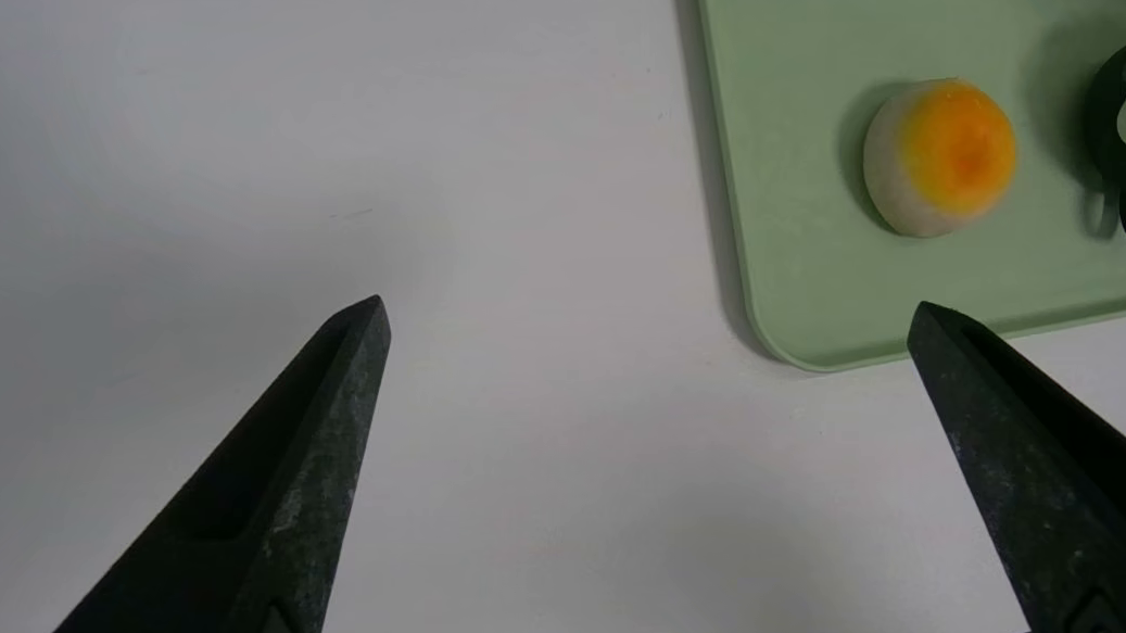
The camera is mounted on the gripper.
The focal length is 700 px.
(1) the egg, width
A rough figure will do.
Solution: 0.06 m
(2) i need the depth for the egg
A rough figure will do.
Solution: 0.28 m
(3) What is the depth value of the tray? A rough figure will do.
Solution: 0.31 m
